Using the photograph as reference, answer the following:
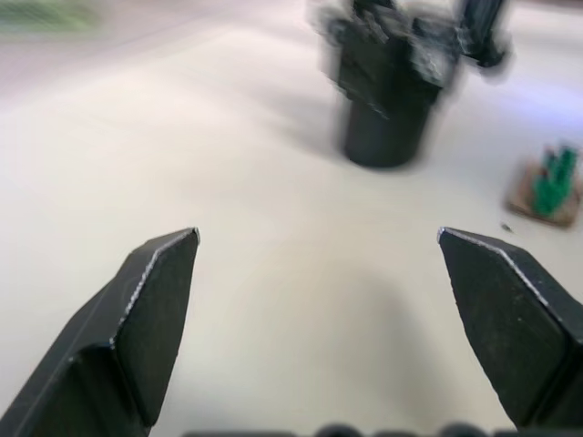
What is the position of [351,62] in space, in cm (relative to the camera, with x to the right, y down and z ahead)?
(2.6, -6.7, 15.7)

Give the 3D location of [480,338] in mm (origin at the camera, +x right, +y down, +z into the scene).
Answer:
(43, 28, 81)

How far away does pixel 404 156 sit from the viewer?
0.187 meters

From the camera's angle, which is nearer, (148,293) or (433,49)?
(148,293)

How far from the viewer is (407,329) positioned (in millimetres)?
114

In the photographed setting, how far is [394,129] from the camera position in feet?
0.565

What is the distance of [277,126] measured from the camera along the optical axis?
0.222 metres

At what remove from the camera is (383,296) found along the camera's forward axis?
0.407 feet

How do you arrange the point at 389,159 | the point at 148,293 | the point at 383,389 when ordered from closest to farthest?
the point at 148,293
the point at 383,389
the point at 389,159

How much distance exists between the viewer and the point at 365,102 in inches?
6.48

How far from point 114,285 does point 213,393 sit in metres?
0.046

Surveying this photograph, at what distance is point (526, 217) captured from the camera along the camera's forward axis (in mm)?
166

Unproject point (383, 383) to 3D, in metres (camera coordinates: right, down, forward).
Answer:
(0.026, 0.048, 0.101)

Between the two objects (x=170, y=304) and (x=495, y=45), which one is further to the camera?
(x=495, y=45)

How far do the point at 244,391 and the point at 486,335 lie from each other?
2.49 inches

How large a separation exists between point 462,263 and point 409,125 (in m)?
0.098

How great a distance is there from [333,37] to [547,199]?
12.0 cm

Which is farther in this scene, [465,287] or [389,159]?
[389,159]

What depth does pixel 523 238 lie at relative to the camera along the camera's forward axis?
0.156 m

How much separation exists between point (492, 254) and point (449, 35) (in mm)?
105

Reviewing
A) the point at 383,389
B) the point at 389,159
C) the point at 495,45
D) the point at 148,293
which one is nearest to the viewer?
the point at 148,293

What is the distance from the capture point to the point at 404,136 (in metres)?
0.176
